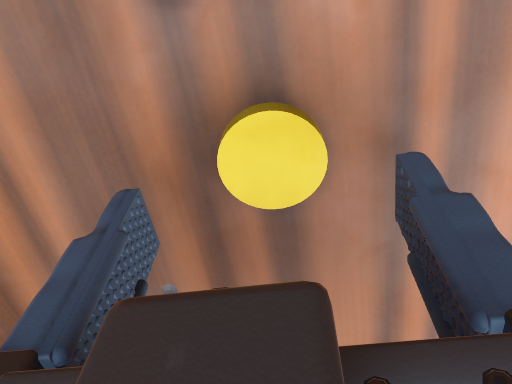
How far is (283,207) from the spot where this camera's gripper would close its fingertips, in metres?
0.033

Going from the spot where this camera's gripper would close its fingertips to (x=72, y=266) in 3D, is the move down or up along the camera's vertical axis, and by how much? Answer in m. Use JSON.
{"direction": "down", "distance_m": 0.018}

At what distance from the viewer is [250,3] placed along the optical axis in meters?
0.154

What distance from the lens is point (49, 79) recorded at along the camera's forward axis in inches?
6.71

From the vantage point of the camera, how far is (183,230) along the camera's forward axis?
210mm

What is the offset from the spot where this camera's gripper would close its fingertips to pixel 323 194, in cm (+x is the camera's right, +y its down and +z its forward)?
(2.8, -0.3, 4.0)

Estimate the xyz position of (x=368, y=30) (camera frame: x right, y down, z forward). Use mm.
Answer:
(44, -63, 159)

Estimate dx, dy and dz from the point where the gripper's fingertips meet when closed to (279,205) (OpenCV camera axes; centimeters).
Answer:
(0.6, 0.2, 3.1)

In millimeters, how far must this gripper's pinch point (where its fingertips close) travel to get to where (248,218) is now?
49

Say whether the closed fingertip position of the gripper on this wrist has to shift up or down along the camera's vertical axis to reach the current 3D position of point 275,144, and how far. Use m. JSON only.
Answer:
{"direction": "up", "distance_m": 0.024}

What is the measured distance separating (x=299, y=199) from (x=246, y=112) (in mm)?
47

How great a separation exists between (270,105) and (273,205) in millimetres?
46

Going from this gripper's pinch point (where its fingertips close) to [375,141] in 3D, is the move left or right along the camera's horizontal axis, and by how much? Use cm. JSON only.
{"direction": "right", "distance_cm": 4.9}

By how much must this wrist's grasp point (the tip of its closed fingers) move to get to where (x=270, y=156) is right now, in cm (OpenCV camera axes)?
(0.1, -1.9, 1.8)

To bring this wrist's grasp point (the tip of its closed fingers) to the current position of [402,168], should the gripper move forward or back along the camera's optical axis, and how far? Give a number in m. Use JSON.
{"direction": "back", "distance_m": 0.021}

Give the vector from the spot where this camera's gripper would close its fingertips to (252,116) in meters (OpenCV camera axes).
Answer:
(-0.006, -0.035, 0.009)

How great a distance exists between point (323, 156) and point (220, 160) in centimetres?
4.5

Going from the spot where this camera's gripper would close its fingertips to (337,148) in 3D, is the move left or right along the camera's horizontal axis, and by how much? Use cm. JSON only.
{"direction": "right", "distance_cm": 3.2}

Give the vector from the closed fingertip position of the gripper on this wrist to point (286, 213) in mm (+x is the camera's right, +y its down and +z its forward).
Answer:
(10, 7, 46)

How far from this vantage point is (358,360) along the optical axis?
0.222ft
